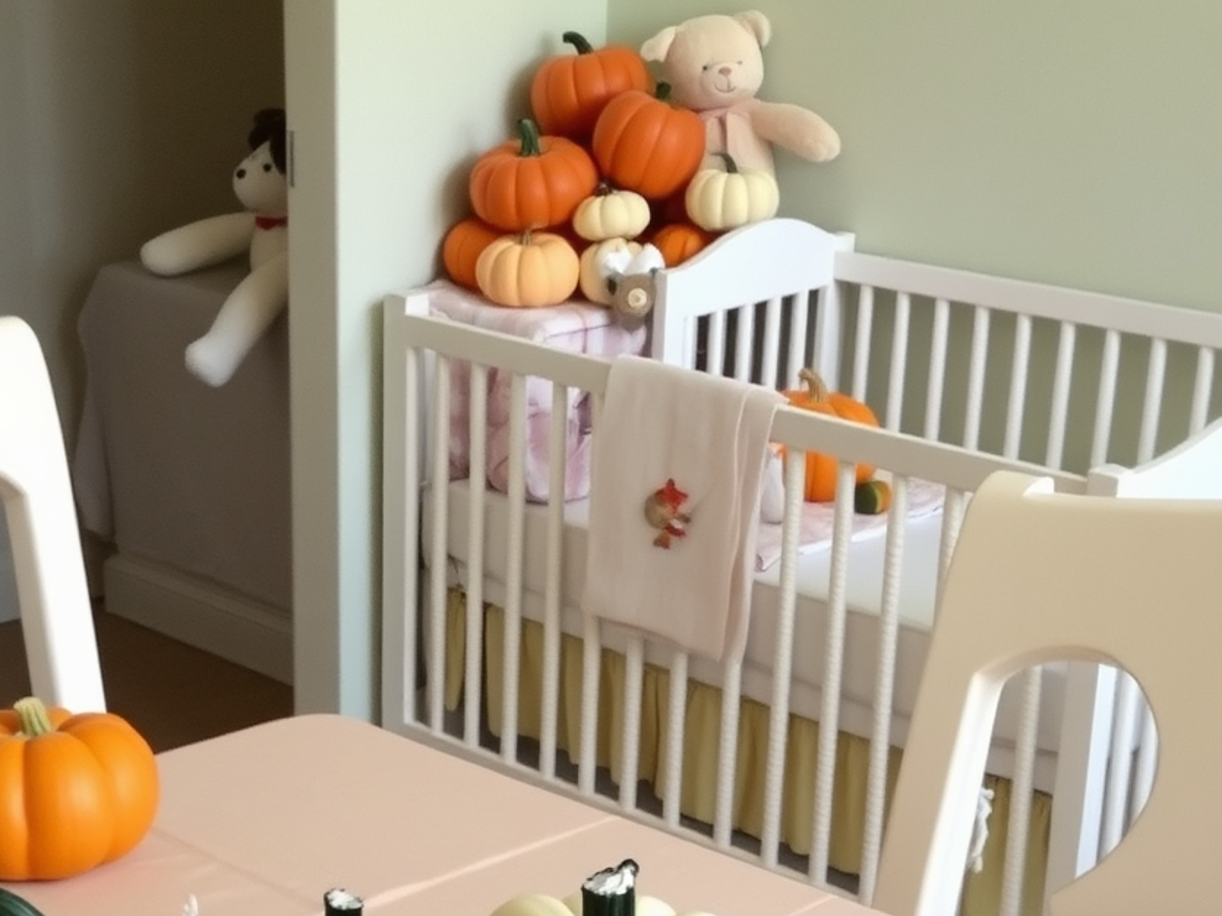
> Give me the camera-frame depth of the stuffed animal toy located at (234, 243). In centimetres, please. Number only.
457.0
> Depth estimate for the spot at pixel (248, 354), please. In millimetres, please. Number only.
4393
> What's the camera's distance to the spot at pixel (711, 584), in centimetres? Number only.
349.3
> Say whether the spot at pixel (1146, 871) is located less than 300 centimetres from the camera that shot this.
yep
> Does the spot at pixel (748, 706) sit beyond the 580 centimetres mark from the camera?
nope
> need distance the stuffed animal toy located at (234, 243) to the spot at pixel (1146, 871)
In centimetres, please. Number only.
256.4
